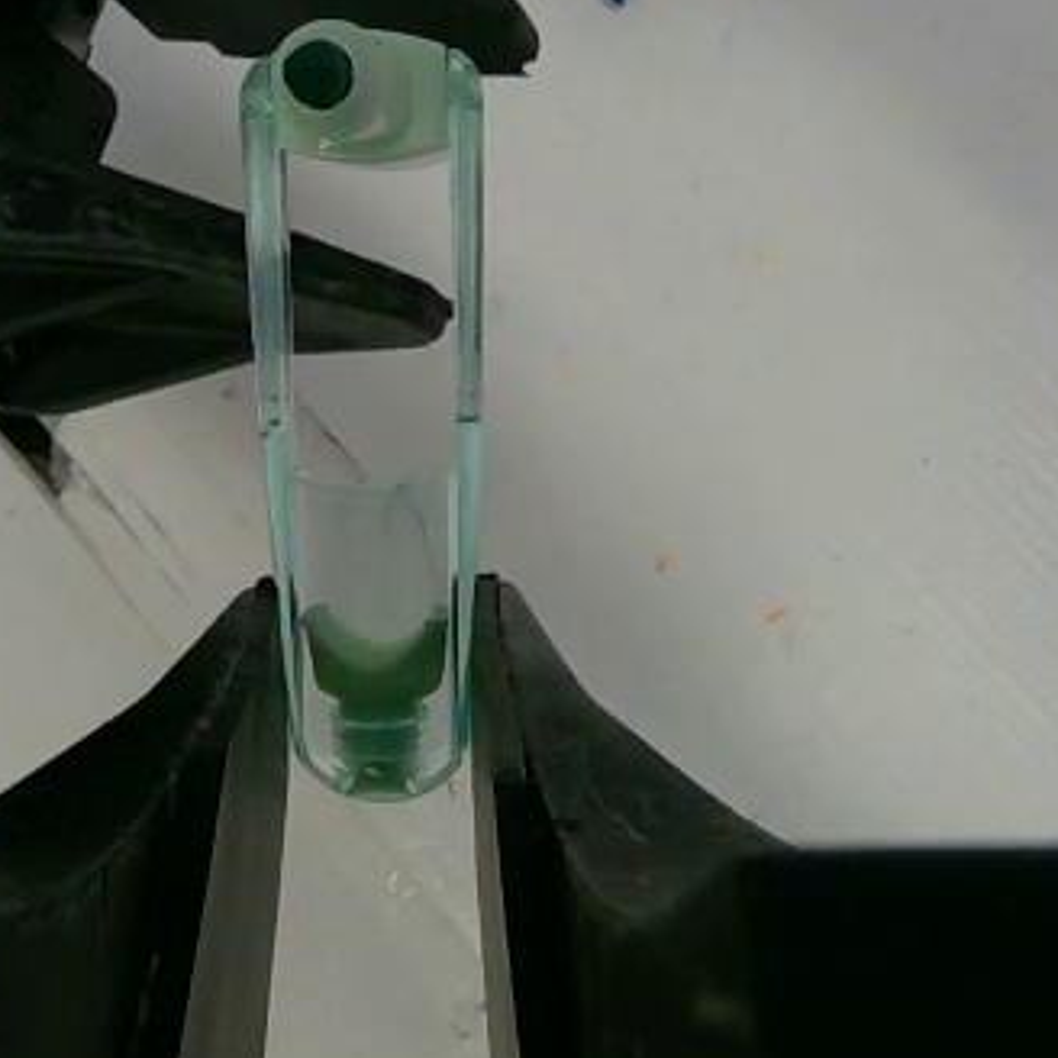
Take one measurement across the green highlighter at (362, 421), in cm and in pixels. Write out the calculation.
Actual size: about 8.5 cm
Endpoints: (362, 30), (362, 798)
Apparent size = 798 - 30 = 768 px
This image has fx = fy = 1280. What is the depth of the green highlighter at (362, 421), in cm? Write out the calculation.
Depth = focal length * actual size / apparent size = 1280 * 8.5 / 768 = 14.2 cm
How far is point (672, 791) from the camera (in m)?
0.09
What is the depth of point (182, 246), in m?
0.16
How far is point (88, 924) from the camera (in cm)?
6.1
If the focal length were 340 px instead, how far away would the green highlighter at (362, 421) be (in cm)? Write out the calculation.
Depth = focal length * actual size / apparent size = 340 * 8.5 / 768 = 3.8 cm
